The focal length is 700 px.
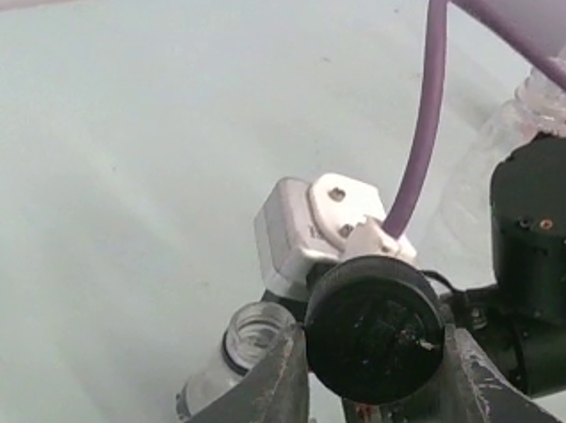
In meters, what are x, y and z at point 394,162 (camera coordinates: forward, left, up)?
(0.616, -0.099, 0.043)

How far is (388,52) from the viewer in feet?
2.481

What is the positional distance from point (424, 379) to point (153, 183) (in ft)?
1.422

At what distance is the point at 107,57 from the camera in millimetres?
661

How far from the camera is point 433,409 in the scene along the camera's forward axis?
0.287m

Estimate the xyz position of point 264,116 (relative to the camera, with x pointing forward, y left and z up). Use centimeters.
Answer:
(63.4, 1.5, 8.4)

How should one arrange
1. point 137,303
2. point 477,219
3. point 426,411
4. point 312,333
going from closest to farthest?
1. point 312,333
2. point 426,411
3. point 477,219
4. point 137,303

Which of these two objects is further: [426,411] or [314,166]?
[314,166]

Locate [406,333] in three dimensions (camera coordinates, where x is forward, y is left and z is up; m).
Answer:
(0.135, -0.024, -0.024)

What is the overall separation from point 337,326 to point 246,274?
36.2 cm

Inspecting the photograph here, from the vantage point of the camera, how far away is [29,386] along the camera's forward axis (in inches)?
16.16

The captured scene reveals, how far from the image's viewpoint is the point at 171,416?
99 mm

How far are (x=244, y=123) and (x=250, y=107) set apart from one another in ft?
0.077

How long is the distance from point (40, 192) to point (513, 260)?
37.4 centimetres

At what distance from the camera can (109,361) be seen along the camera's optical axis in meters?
0.430

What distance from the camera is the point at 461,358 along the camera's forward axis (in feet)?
0.403

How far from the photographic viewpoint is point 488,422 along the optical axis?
0.095m

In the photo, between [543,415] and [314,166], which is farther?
[314,166]

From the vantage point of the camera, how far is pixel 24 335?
0.435 metres

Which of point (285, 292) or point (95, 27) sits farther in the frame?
point (95, 27)

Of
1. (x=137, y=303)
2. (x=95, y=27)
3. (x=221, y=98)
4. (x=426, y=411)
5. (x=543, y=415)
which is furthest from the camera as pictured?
(x=95, y=27)

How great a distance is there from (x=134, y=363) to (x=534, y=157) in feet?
0.906

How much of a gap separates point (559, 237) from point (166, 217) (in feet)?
1.123
